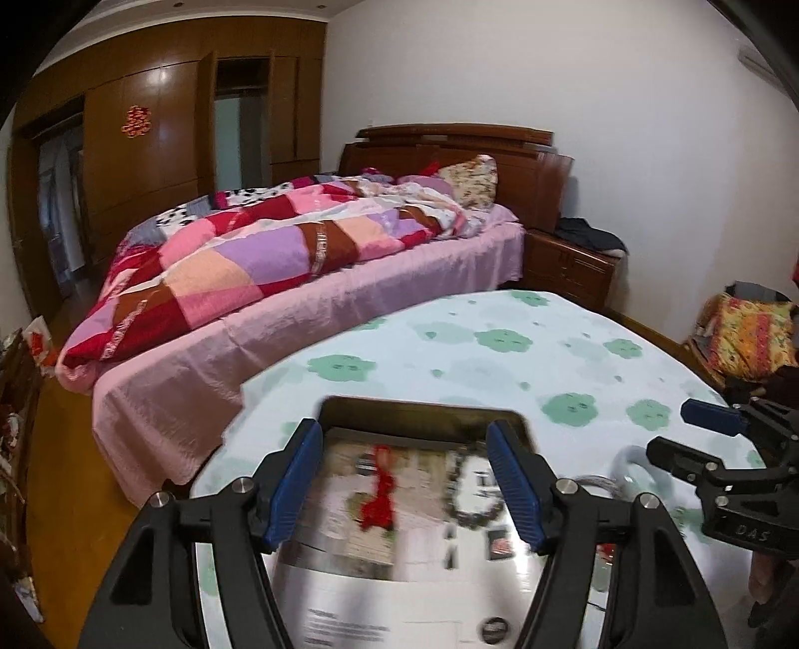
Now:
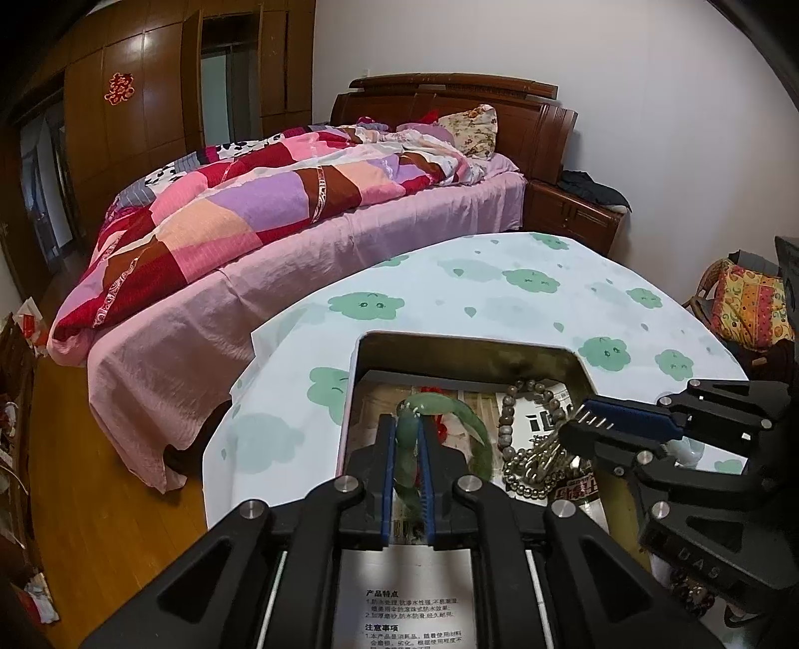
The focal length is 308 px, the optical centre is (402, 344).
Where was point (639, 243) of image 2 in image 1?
[637, 286]
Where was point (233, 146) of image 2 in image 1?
[243, 192]
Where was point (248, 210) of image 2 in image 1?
[251, 263]
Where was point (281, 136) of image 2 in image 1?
[289, 185]
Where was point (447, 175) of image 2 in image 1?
[445, 229]
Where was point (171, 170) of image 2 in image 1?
[183, 212]
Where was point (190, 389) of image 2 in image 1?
[190, 429]
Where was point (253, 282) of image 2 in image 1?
[253, 333]
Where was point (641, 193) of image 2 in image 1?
[637, 238]
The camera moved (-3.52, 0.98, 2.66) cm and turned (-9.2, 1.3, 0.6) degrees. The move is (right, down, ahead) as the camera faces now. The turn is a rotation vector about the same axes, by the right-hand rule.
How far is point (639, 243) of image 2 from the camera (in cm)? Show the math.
Match in image 1: (637, 286)
Lens distortion: too large to triangulate
Depth ≈ 133.4 cm
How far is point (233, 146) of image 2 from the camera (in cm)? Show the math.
Match in image 1: (243, 192)
Lens distortion: too large to triangulate
Depth ≈ 141.0 cm
